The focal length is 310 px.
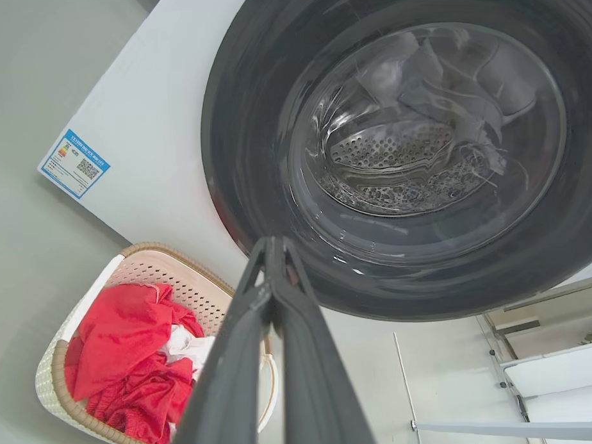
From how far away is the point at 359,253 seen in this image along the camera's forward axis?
0.47 metres

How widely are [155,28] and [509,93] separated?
14.64 inches

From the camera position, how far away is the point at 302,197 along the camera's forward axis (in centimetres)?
42.6

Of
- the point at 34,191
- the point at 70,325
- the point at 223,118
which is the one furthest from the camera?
the point at 34,191

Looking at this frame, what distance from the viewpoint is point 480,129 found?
36.7 centimetres

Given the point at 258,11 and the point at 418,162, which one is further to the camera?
the point at 418,162

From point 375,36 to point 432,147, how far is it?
0.507ft

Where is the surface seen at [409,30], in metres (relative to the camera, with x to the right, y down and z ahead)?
(0.103, -0.175, 0.298)

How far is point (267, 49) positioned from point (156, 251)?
0.930 feet

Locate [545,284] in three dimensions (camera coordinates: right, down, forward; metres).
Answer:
(0.316, 0.079, 0.411)

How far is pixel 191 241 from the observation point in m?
0.49

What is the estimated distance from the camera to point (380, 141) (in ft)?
1.33

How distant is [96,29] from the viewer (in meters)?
0.67

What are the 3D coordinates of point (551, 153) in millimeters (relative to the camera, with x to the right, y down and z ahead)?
(268, -72, 345)

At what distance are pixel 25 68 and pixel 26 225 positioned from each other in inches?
11.33

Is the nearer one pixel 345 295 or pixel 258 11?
pixel 258 11

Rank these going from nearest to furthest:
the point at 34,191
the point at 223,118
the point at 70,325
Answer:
the point at 70,325 → the point at 223,118 → the point at 34,191

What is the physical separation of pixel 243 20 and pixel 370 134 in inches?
7.56

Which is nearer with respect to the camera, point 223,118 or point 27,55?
point 223,118

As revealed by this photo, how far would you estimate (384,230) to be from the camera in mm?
469

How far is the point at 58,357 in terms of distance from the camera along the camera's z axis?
10.63 inches

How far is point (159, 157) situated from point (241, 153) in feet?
0.41

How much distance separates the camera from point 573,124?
1.033 ft
